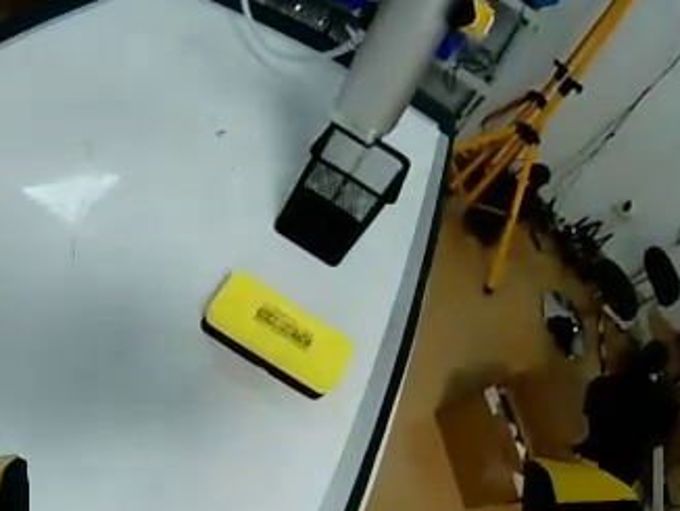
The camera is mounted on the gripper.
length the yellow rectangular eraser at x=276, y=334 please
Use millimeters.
110

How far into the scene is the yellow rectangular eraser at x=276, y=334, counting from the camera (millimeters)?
317

